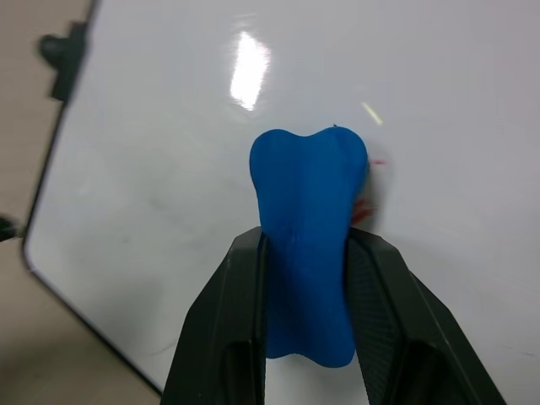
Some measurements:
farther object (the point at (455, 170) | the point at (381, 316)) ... point at (455, 170)
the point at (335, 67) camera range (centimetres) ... 9.9
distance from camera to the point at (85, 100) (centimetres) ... 13.0
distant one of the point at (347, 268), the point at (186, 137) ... point at (186, 137)
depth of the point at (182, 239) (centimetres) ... 12.7
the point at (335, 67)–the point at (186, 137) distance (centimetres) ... 5.6
